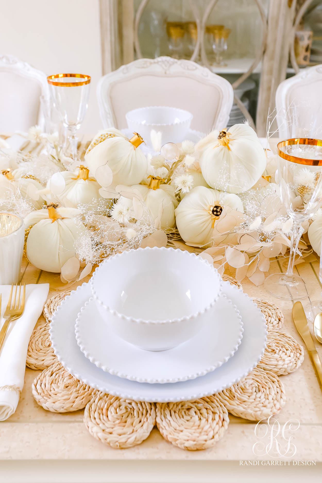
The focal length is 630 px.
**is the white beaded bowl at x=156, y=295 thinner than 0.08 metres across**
No.

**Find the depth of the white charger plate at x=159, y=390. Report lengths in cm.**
Roughly 71.1 centimetres.

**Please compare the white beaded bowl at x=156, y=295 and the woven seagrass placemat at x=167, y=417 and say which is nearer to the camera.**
That's the woven seagrass placemat.

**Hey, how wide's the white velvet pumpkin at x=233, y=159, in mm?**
About 110 millimetres across.

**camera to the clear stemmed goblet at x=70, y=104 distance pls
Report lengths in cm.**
Its depth is about 127.5 centimetres.

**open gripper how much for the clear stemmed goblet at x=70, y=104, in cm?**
7.0 centimetres wide.

